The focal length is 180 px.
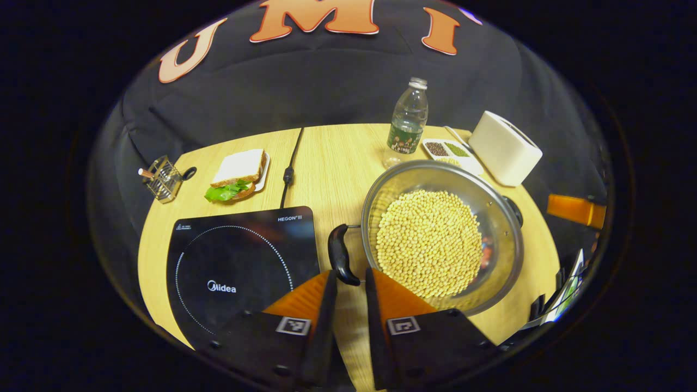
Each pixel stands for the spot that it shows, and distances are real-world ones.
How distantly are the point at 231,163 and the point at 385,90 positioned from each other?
0.512 m

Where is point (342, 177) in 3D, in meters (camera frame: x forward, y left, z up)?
(0.384, 0.012, 0.052)

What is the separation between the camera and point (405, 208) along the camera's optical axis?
1.006ft

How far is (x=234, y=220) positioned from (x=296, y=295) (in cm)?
21.0

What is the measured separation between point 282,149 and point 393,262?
1.373 feet

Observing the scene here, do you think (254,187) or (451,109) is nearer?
(254,187)

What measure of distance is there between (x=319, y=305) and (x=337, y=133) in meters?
0.519

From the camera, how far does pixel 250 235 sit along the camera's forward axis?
224mm

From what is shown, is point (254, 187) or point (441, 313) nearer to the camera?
point (441, 313)

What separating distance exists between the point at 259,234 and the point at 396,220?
225mm

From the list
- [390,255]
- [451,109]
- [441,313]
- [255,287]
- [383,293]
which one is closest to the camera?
[441,313]

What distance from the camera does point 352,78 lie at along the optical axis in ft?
1.325

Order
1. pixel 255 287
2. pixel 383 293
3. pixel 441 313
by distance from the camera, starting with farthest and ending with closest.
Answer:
pixel 255 287
pixel 383 293
pixel 441 313

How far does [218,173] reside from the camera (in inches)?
12.05

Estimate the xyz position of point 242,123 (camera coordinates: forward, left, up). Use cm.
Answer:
(47.2, 37.5, 29.8)

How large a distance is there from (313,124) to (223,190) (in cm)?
39.6

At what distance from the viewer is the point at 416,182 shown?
316 mm

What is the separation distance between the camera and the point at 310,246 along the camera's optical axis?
22.5 cm

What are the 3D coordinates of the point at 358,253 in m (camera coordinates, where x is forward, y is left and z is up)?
(0.269, -0.016, -0.105)

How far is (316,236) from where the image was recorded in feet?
0.948

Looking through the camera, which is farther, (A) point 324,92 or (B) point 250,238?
(A) point 324,92

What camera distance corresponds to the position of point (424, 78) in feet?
1.336

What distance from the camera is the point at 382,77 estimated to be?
40.3 centimetres
